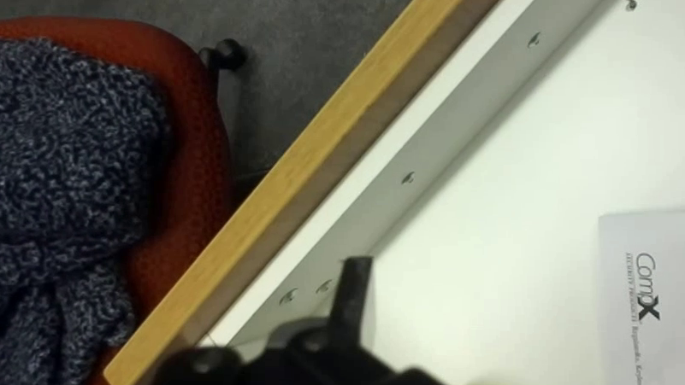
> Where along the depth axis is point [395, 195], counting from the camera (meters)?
0.358
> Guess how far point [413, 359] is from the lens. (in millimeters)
398
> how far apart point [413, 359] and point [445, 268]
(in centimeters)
6.4
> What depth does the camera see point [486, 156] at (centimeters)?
37.5
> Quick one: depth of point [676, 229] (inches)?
12.7
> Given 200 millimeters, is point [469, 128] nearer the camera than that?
nope
